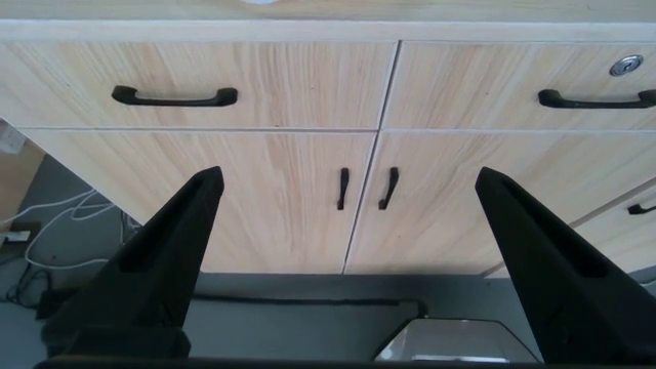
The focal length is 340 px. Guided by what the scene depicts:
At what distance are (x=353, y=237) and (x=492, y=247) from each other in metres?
0.350

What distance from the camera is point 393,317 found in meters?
1.028

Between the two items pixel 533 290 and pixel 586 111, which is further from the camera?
pixel 586 111

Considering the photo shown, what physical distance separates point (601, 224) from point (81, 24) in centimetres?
88.7

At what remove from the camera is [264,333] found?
994 mm

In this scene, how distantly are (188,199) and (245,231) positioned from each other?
0.633 m

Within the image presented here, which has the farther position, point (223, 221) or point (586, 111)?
point (223, 221)

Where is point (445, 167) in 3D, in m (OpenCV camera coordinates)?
(0.169, -0.032, 0.504)

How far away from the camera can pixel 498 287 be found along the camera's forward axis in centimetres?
108.4

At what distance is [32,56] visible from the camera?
1.068ft

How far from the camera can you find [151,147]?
0.456 metres

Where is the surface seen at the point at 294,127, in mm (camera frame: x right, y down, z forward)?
(-42, -75, 420)

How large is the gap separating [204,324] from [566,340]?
106.9 centimetres

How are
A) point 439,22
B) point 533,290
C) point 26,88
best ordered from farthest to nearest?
point 26,88, point 439,22, point 533,290

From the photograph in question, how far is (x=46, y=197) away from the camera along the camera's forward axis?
1.164m

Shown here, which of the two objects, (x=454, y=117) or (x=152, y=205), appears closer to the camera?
(x=454, y=117)

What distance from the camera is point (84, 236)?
110.8 centimetres

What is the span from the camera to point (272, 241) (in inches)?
30.72

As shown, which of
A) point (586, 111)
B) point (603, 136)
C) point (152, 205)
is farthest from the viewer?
point (152, 205)

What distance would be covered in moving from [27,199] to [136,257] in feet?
4.744

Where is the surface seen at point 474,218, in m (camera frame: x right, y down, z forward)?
(0.283, 0.058, 0.676)

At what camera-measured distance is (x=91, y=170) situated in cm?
50.7

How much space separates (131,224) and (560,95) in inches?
47.07
